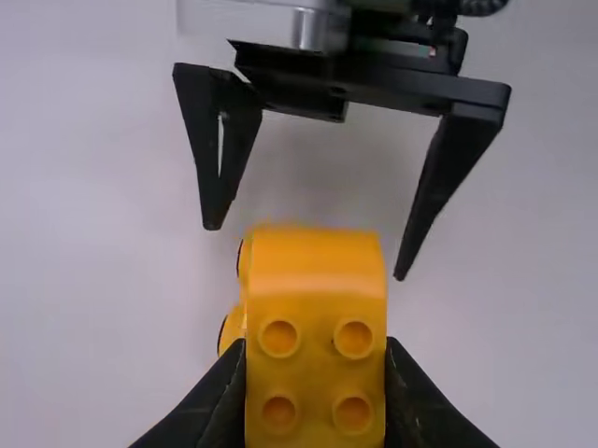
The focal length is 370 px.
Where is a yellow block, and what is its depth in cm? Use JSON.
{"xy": [314, 284], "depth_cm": 8.4}
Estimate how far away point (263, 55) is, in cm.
14.8
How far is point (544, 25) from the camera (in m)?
0.30
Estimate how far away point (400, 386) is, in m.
0.07
